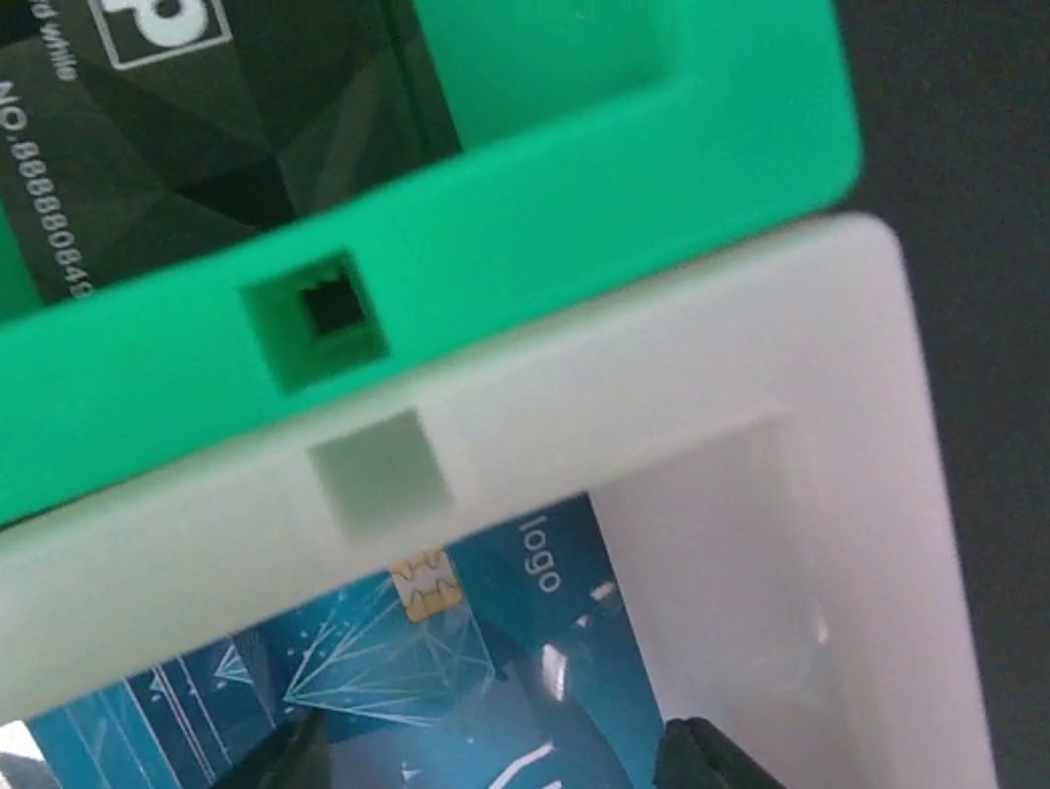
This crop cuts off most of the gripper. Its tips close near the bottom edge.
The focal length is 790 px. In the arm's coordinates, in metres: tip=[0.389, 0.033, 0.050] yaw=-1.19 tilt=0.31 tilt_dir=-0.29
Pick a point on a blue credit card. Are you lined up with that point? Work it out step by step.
Blue credit card: pixel (473, 673)
Spot straight below the gripper: (464, 679)
Offset right in the picture ≈ 0.002 m
Offset up in the picture ≈ 0.001 m
Picture right, in the arm's axes = (cos(yaw), sin(yaw)) = (cos(-1.19), sin(-1.19)) = (0.372, -0.928)
Picture up, in the arm's axes = (-sin(yaw), cos(yaw)) = (0.928, 0.372)
Move = offset right × picture right + offset up × picture up = 0.002 × (0.372, -0.928) + 0.001 × (0.928, 0.372) = (0.002, -0.001) m
New position = tip + move = (0.389, 0.033) + (0.002, -0.001) = (0.391, 0.032) m
Length of the move = √(0.002² + (-0.001)²) = 0.002 m
Lined up (within 0.02 m)? 0.002 < 0.02, so yes
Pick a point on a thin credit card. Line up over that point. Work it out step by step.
Thin credit card: pixel (151, 131)
Spot straight below the gripper: (464, 679)
Offset right in the picture ≈ -0.039 m
Offset up in the picture ≈ 0.077 m
Picture right, in the arm's axes = (cos(yaw), sin(yaw)) = (cos(-1.19), sin(-1.19)) = (0.372, -0.928)
Picture up, in the arm's axes = (-sin(yaw), cos(yaw)) = (0.928, 0.372)
Move = offset right × picture right + offset up × picture up = -0.039 × (0.372, -0.928) + 0.077 × (0.928, 0.372) = (0.057, 0.065) m
New position = tip + move = (0.389, 0.033) + (0.057, 0.065) = (0.446, 0.098) m
Length of the move = √(0.057² + 0.065²) = 0.086 m
Lined up before the move (within 0.02 m)? 0.086 ≥ 0.02, so no
